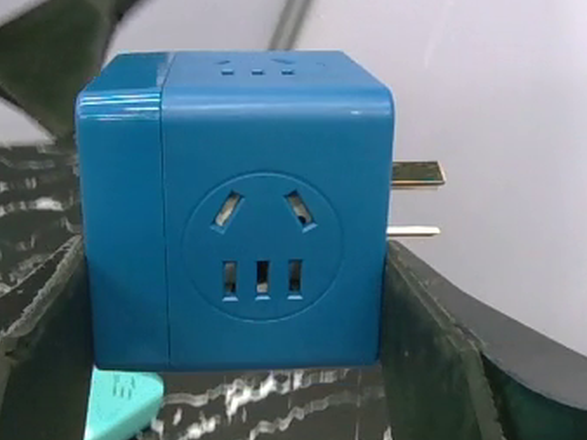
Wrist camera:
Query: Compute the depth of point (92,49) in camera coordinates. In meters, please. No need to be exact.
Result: Its depth is about 0.25m.
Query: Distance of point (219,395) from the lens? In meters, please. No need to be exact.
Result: Approximately 0.63m.
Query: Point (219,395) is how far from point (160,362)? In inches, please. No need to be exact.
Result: Close to 20in.
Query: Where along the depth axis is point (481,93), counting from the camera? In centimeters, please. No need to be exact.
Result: Around 76cm.
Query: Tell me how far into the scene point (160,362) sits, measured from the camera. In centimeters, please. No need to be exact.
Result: Approximately 14cm.
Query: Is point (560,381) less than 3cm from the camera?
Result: No
